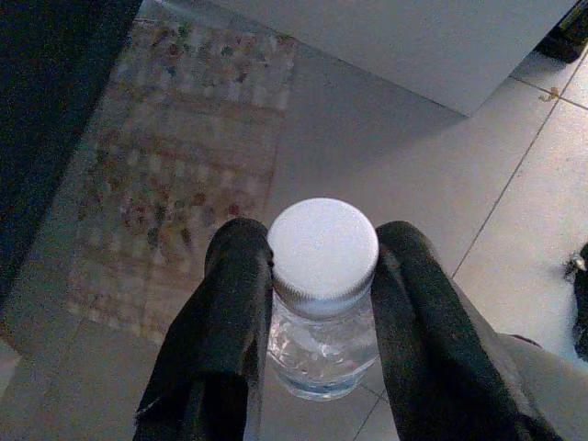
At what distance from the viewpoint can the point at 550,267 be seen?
57.6 cm

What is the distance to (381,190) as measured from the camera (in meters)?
0.63

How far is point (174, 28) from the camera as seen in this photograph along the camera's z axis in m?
0.73

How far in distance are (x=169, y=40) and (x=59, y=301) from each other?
584 millimetres

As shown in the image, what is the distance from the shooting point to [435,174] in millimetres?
614

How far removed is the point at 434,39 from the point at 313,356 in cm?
45.1

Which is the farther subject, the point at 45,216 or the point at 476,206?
the point at 45,216

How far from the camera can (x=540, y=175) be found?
58.3 cm

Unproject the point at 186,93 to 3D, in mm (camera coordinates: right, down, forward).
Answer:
(-211, -244, 723)

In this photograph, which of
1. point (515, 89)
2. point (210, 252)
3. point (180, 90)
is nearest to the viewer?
point (210, 252)

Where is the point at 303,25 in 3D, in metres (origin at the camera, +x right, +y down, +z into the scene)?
(0.014, -0.316, 0.605)

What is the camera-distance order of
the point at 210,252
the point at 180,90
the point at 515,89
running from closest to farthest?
the point at 210,252
the point at 515,89
the point at 180,90

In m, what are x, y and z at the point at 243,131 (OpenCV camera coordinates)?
(-0.095, -0.162, 0.694)

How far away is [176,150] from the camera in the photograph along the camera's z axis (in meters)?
0.72

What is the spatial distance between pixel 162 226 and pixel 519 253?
24.89 inches

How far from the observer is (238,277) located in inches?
2.81

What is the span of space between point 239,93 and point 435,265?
2.238 feet

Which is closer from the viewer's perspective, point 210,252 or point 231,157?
point 210,252

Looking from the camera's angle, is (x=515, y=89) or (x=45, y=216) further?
(x=45, y=216)

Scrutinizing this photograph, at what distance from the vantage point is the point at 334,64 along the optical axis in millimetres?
657

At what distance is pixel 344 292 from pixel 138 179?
0.74 meters

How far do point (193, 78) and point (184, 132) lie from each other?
0.11 m

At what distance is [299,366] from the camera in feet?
0.39
